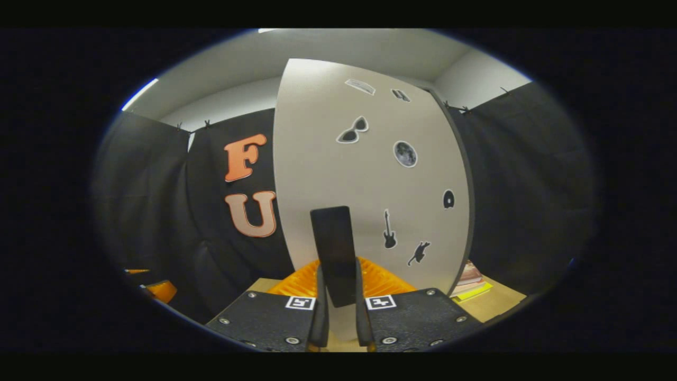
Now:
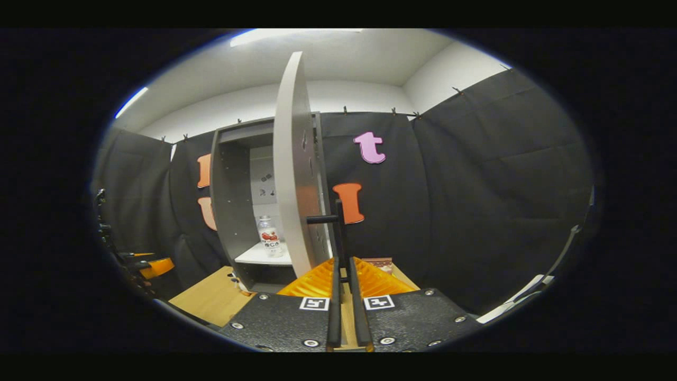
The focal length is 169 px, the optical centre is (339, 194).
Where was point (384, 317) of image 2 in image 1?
on the gripper
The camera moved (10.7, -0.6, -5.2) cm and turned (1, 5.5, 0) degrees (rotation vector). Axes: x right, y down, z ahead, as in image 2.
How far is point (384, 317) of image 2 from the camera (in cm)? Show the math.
Match in image 1: it moves with the camera, so can't triangulate
Depth by eye ≈ 4.2 cm
